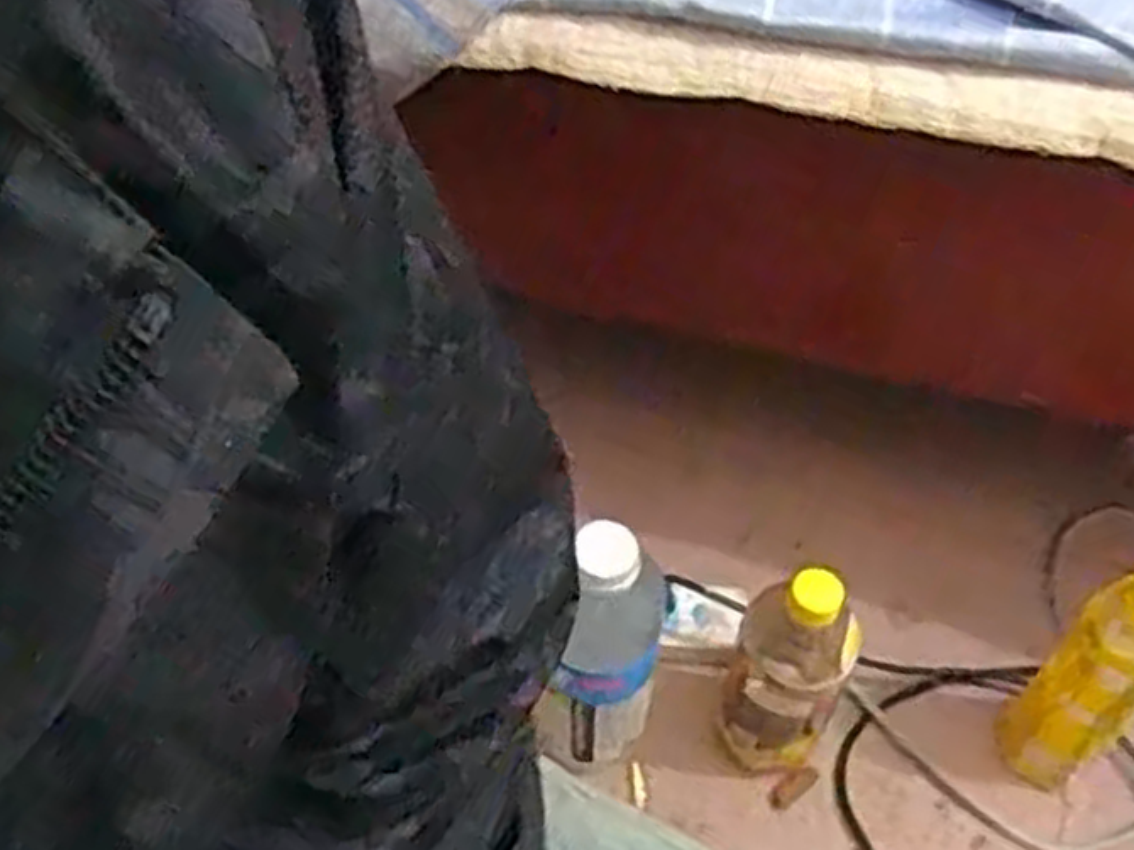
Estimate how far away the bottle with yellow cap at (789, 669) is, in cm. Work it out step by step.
Edges: (830, 567), (744, 769)
Actual size ≈ 14.2 cm
Apparent size = √((830 - 744)² + (769 - 567)²) = 220 px
Focal length ≈ 1230 px
Distance = focal length · actual size / apparent size = 1230 · 14.2 / 220 = 79.4 cm
